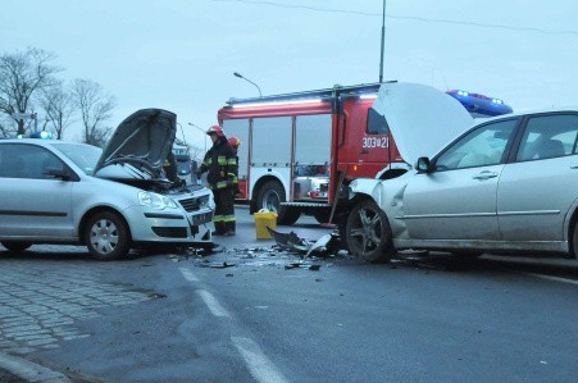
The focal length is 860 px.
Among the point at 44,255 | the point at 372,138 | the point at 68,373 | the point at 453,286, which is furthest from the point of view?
the point at 372,138

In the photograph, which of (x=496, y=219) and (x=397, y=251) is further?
(x=397, y=251)

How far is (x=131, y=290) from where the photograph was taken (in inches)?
319

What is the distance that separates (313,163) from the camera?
1925cm

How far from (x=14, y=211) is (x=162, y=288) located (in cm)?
427

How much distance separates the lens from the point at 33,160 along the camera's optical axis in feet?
38.5

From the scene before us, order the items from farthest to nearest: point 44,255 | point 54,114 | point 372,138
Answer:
point 54,114 > point 372,138 > point 44,255

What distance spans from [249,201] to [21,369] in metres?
17.0

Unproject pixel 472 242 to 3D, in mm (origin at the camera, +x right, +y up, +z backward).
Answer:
(1889, -528, -8789)

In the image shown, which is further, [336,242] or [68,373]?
[336,242]

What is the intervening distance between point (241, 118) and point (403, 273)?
13012 millimetres

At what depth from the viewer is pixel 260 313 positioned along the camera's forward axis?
22.0 ft

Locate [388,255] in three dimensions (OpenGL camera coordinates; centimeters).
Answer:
(116, -74, -995)

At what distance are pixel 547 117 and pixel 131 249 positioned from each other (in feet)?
18.9

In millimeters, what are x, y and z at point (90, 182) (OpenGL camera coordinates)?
(-2558, 113, -11299)

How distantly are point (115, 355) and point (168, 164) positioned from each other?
950 centimetres

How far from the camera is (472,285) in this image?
8.06 metres

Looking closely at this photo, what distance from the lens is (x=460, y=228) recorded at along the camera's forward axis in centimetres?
890

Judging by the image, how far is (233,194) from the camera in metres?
15.8

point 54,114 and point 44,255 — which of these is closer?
point 44,255

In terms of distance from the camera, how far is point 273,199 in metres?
20.8

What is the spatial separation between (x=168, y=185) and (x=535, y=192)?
5565 millimetres

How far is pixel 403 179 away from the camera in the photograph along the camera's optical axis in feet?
31.9
